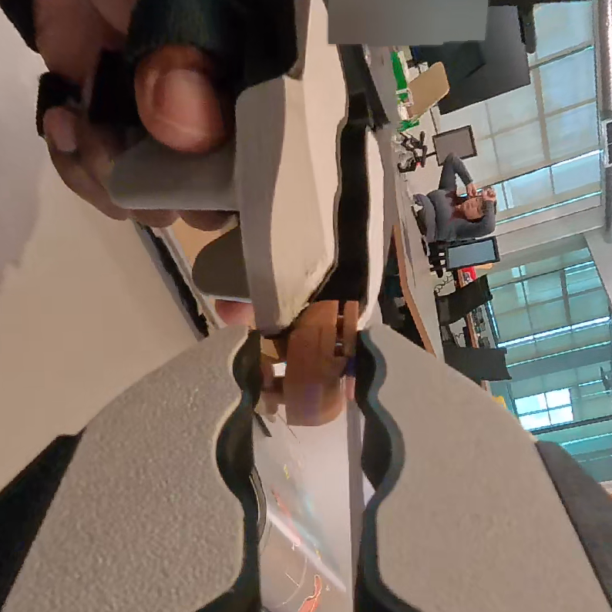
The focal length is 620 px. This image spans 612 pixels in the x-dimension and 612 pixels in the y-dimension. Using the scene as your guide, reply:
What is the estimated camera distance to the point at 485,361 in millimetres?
3384

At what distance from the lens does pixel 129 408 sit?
0.099 meters

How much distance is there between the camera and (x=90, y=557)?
0.071 metres

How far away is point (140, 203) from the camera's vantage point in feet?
0.522

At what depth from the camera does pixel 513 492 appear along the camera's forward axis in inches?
3.25

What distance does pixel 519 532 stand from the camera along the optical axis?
0.250 feet

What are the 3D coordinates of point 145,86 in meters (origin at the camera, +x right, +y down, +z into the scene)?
(-0.037, -0.049, 0.151)

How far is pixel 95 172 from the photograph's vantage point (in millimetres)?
207

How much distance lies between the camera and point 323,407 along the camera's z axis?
132 mm

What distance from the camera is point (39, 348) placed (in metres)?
0.266
